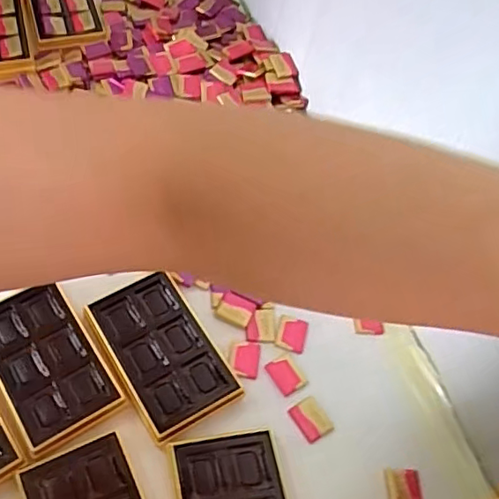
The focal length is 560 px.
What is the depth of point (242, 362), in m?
0.61
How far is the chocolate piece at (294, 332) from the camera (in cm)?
63.2
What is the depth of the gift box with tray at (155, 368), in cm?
60.1
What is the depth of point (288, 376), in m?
0.61
